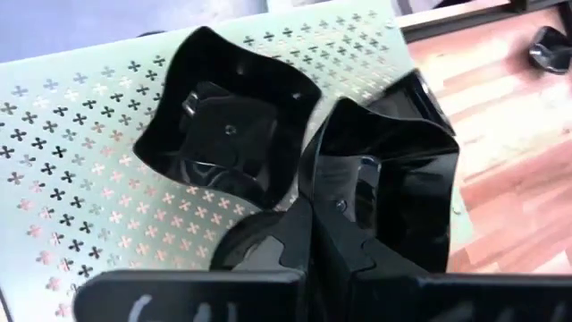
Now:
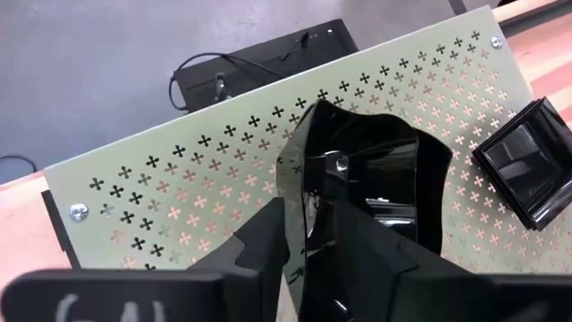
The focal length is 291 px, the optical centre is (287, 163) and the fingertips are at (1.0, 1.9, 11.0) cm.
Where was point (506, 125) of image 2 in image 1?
[385, 88]
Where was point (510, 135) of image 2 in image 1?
[390, 97]
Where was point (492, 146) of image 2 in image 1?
[373, 103]
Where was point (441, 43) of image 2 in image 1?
[341, 16]
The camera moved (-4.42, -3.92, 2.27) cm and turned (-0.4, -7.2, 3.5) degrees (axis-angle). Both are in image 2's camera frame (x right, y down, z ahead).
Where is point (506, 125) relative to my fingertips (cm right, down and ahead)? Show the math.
Match in image 1: (385, 88)
Lens distortion: small
Without the rotation = (385, 88) rotated by (0.4, 7.2, -3.5) degrees = (423, 75)
Shift in x = 423 - 506 = -83 px
Pixels from centre = 423 - 287 = 136 px
Depth = (focal length * move right - pixels from centre * move ahead) / shift = (291 * (-4.42) - 136 * 2.27) / (-83) = (-1286.22 - 308.72) / (-83) = -1594.94 / (-83) = 19.2 cm
Right of the camera ≈ 14.6 cm
Down from the camera ≈ -2.6 cm
From the fingertips = (right, down, depth) - fingertips = (14.6, -2.6, 19.2) - (1.0, 1.9, 11.0) = (13.6, -4.5, 8.2) cm
Between the fingers? no
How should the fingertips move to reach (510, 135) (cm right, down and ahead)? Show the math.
Match in image 1: (390, 97)
Lens distortion: small
Without the rotation = (390, 97) rotated by (0.4, 7.2, -3.5) degrees = (429, 84)
Shift in x = 429 - 510 = -81 px
Pixels from centre = 429 - 287 = 142 px
Depth = (focal length * move right - pixels from centre * move ahead) / shift = (291 * (-4.42) - 142 * 2.27) / (-81) = (-1286.22 - 322.34) / (-81) = -1608.56 / (-81) = 19.9 cm
Right of the camera ≈ 15.5 cm
Down from the camera ≈ -2.0 cm
From the fingertips = (right, down, depth) - fingertips = (15.5, -2.0, 19.9) - (1.0, 1.9, 11.0) = (14.5, -3.9, 8.9) cm
Between the fingers? no
